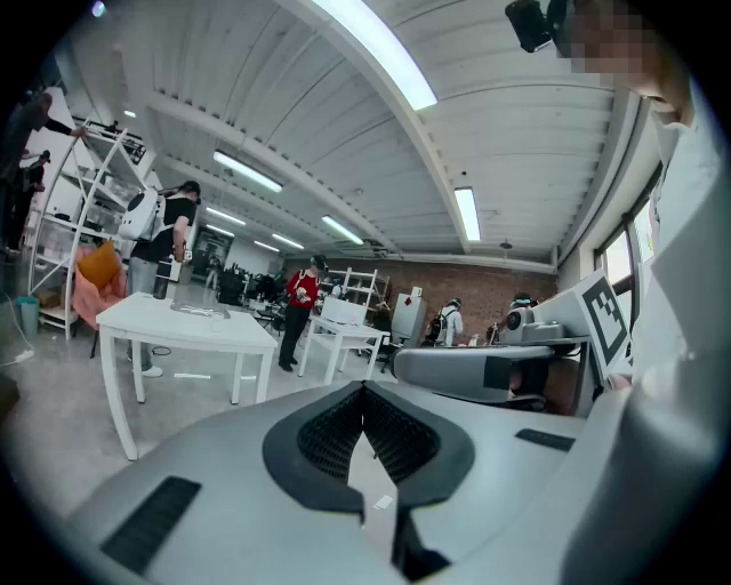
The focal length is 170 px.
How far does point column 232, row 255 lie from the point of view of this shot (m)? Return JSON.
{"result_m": 5.53}
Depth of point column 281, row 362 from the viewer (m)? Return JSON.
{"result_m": 2.03}
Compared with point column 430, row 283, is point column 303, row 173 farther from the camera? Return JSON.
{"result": false}
